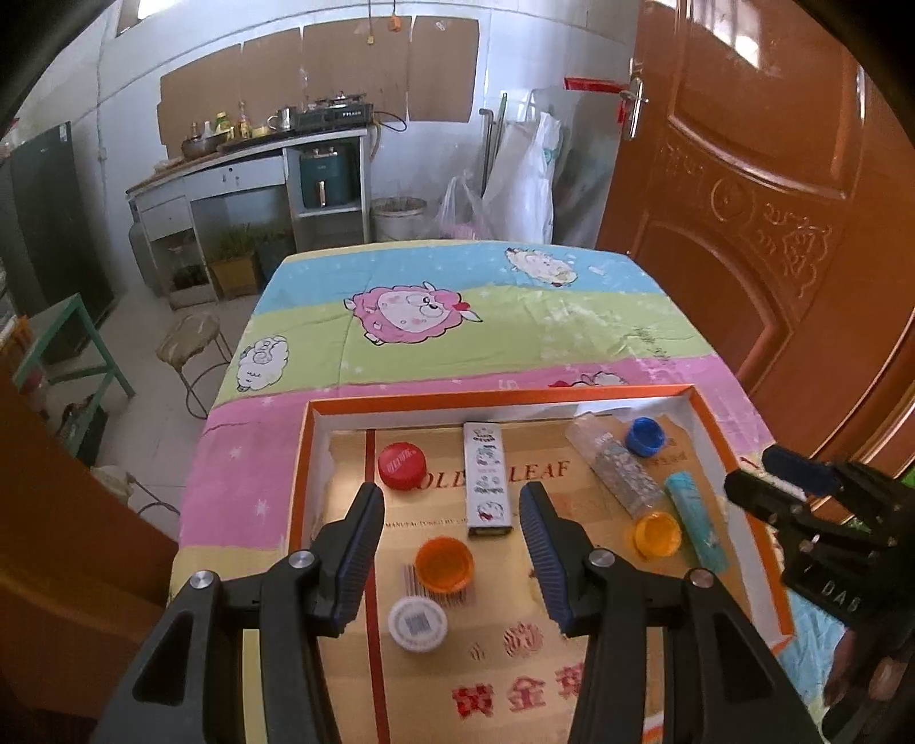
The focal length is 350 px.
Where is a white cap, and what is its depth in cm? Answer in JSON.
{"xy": [417, 624], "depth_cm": 14.5}
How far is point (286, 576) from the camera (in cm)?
7.0
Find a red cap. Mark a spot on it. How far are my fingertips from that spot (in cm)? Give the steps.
Where the fingertips would meet: pixel (453, 492), depth ≈ 13.1 cm
Red cap: pixel (401, 460), depth ≈ 20.9 cm
Forward = object depth − fingertip depth = 20.9 − 13.1 = 7.8 cm
Right of the fingertips ≈ -3.2 cm
Down from the fingertips ≈ 0.2 cm
Straight-line distance = √(forward² + right² + down²) = √(7.8² + (-3.2)² + 0.2²) = 8.4 cm
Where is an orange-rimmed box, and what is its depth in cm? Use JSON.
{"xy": [344, 432], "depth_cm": 23.2}
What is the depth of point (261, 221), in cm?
144.9
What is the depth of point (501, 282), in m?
0.39
